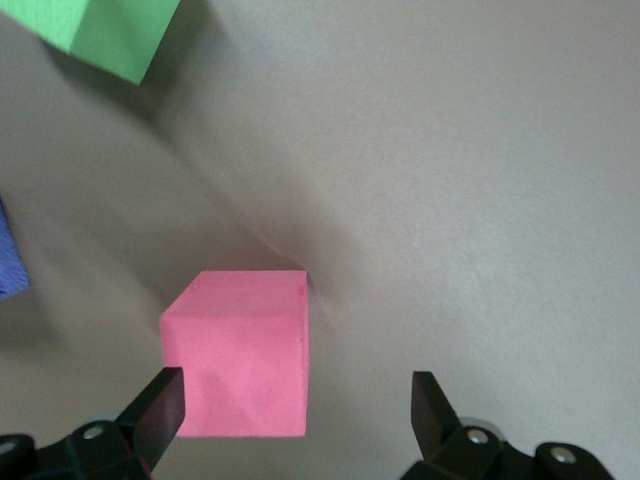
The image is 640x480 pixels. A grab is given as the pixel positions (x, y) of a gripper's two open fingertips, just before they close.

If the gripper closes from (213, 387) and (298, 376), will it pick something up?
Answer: No

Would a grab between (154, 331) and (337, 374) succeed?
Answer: Yes

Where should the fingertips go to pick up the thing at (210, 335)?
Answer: [[185, 271], [310, 402]]

